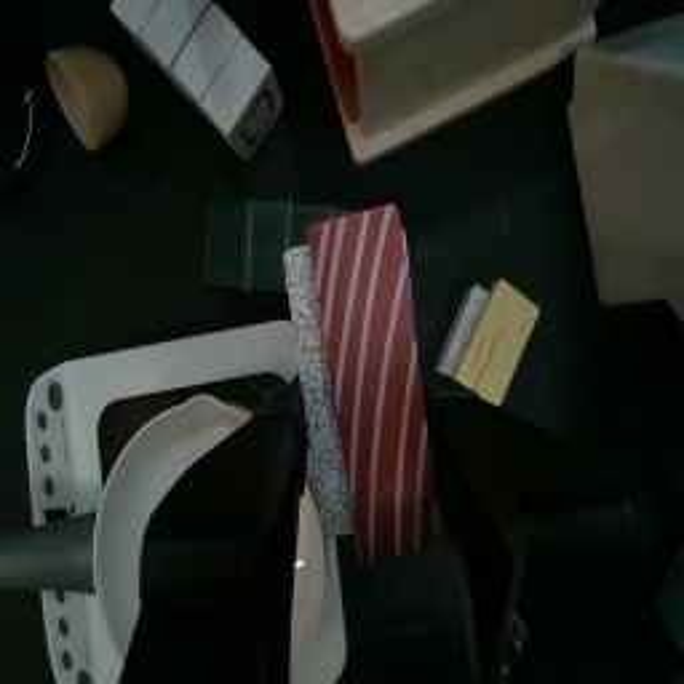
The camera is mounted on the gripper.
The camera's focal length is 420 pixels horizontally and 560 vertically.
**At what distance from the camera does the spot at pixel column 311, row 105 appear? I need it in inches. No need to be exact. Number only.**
13

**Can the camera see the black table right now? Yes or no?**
yes

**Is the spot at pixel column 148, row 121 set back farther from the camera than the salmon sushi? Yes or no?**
yes

